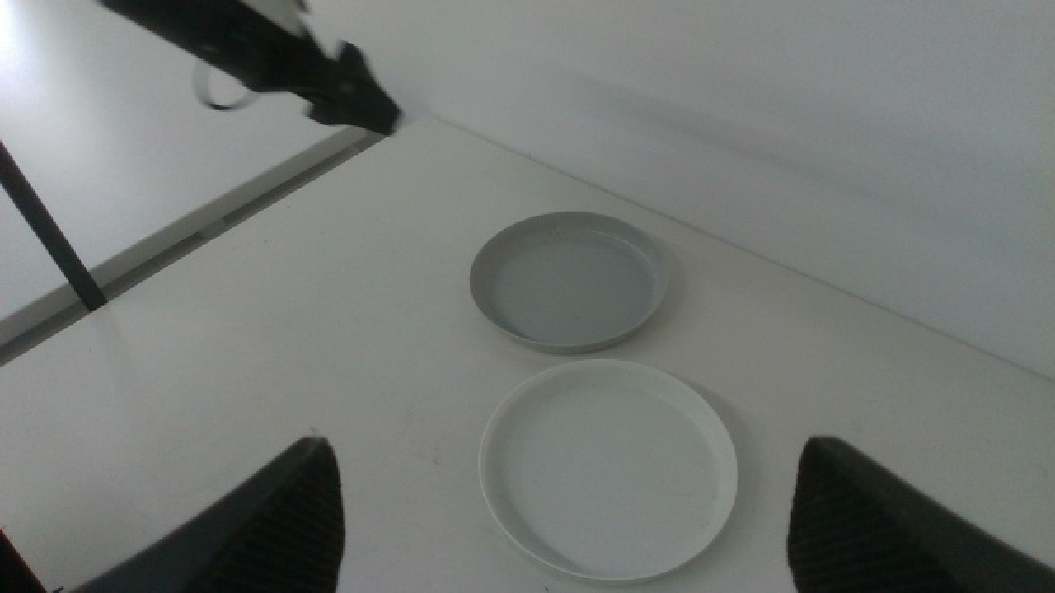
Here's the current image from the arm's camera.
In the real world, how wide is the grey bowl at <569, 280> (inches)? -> ~7.3 in
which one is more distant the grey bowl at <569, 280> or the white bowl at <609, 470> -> the grey bowl
